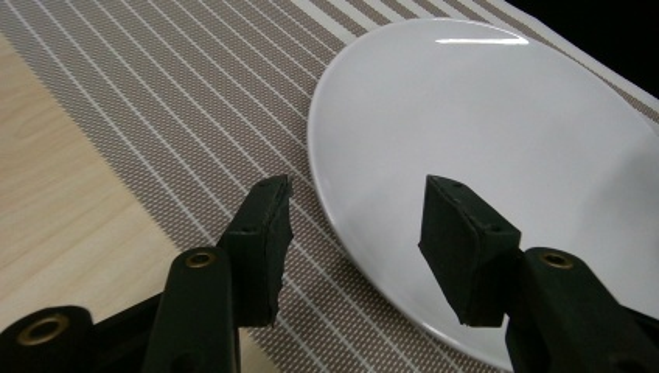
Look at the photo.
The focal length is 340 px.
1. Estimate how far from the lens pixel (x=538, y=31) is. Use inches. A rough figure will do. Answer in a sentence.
In camera coordinates, pixel (x=538, y=31) has a depth of 10 in.
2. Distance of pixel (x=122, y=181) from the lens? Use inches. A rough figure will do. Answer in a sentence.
The camera is separated from pixel (x=122, y=181) by 6 in.
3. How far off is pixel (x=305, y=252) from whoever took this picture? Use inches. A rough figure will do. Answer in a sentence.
The camera sees pixel (x=305, y=252) at a depth of 6 in.
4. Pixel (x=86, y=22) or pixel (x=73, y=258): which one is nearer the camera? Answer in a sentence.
Comparing pixel (x=86, y=22) with pixel (x=73, y=258), the nearer to the camera is pixel (x=73, y=258).
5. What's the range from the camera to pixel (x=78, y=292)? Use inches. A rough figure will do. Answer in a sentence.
The distance from the camera to pixel (x=78, y=292) is 5 in.
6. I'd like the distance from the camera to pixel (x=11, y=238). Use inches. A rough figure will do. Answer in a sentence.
In camera coordinates, pixel (x=11, y=238) has a depth of 5 in.
